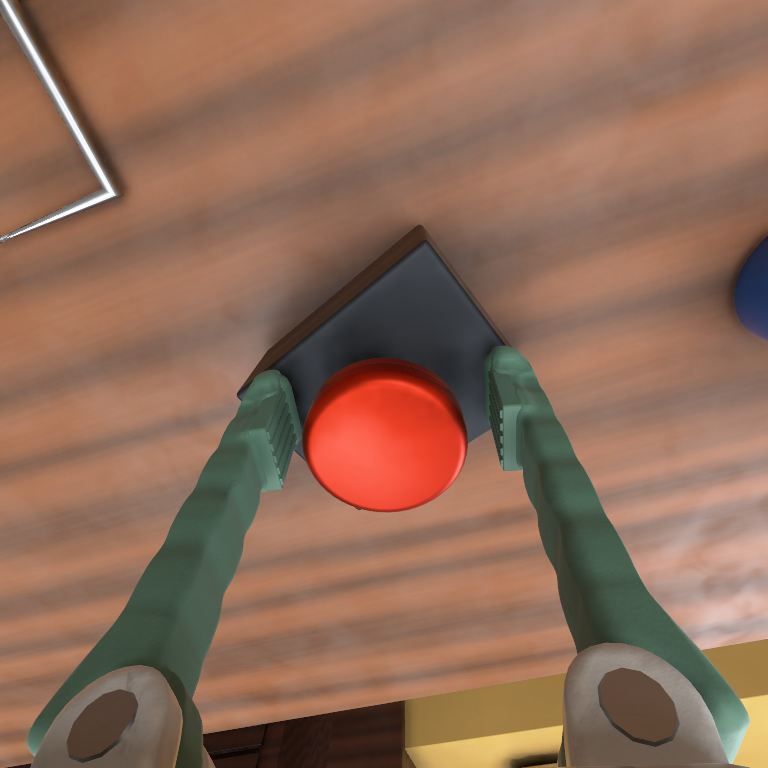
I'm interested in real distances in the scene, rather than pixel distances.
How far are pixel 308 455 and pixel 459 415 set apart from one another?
5.2 cm

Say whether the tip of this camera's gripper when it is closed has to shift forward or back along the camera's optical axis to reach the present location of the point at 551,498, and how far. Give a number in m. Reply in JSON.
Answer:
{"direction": "back", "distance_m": 0.075}

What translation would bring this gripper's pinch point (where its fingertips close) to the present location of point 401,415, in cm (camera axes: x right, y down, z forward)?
(0.4, 0.4, -3.7)

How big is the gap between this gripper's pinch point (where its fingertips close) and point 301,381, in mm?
36

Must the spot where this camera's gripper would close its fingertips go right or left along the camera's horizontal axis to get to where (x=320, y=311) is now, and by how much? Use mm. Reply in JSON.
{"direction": "left", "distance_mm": 30}

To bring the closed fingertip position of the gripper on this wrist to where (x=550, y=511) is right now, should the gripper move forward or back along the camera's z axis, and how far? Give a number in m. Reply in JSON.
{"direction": "back", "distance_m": 0.075}

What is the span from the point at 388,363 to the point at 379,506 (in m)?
0.052

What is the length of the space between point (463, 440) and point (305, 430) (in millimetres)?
52

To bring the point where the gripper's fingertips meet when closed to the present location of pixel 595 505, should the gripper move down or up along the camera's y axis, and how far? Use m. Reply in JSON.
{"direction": "down", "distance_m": 0.021}

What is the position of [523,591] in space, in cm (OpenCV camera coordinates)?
(9.5, 14.1, 30.1)

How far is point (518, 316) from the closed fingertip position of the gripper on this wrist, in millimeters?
84

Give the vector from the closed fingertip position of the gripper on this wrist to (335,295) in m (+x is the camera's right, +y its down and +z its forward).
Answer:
(-0.024, -0.047, 0.029)

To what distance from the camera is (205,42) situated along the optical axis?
172mm

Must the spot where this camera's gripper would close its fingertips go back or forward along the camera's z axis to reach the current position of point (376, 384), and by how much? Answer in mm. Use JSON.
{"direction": "back", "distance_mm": 42}

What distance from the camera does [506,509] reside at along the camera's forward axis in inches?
10.61

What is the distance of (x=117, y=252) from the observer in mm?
208

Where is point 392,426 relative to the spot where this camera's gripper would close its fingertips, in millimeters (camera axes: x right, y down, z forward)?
(1, 8, -35)

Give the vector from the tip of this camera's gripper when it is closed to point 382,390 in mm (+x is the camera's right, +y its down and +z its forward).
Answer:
(-2, -4, -41)

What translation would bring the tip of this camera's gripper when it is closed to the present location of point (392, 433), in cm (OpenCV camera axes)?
(0.1, 1.0, -3.4)

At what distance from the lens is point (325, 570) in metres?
0.298
